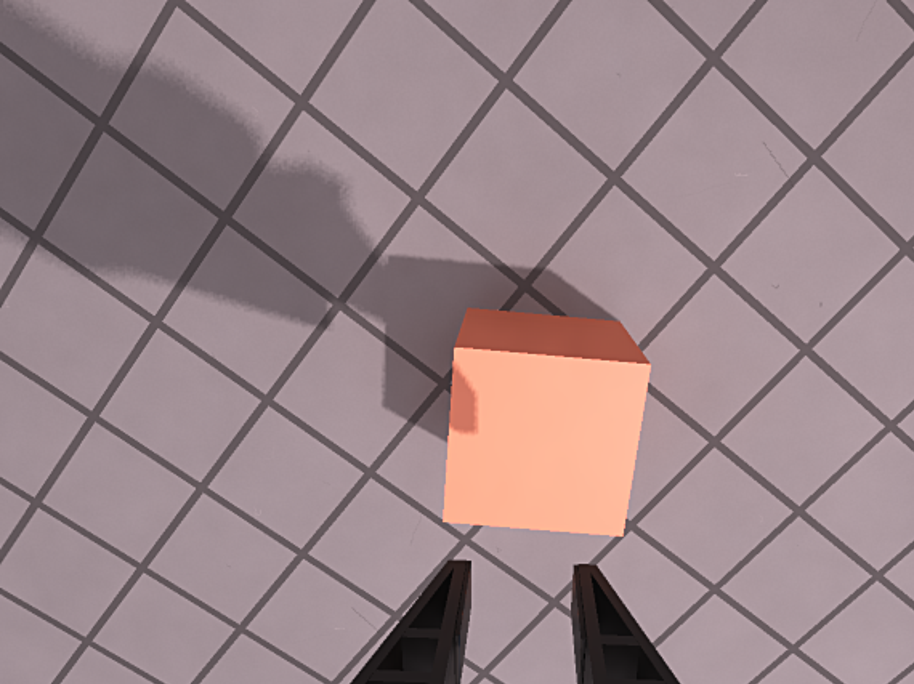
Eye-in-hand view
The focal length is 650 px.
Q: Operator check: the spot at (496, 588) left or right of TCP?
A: left
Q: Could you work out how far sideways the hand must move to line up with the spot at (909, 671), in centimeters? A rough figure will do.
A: right 16 centimeters
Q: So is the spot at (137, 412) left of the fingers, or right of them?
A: left
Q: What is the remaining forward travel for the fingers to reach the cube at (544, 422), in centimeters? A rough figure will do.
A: about 5 centimeters
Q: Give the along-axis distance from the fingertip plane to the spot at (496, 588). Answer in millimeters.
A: about 107 millimeters
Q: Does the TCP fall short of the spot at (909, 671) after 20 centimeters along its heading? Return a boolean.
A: false
